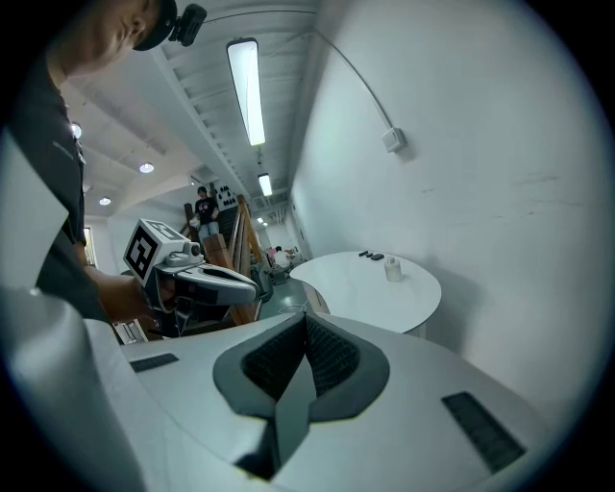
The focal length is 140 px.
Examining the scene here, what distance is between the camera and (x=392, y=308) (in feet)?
1.323

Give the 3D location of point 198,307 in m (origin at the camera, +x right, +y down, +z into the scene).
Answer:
(-0.154, 0.089, 0.166)

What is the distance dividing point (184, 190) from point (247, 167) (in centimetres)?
222.4

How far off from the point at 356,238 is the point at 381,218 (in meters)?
0.409

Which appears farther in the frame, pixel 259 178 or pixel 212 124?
pixel 259 178

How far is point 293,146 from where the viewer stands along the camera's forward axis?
7.023 feet

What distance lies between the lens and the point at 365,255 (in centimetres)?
104.6

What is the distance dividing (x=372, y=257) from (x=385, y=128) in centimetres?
74.8

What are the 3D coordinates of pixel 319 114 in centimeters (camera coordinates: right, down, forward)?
(10.3, -118.7, 106.1)

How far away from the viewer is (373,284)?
0.597m

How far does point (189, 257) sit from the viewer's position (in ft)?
0.577

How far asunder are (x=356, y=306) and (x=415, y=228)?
48.8 cm

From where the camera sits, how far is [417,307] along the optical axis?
357 mm

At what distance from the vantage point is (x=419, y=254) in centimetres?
64.1

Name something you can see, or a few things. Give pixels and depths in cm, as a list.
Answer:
- container (392, 269): 55.4 cm

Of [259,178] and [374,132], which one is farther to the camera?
[259,178]

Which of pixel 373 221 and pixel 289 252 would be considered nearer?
pixel 373 221

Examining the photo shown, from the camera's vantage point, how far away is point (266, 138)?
1.891m
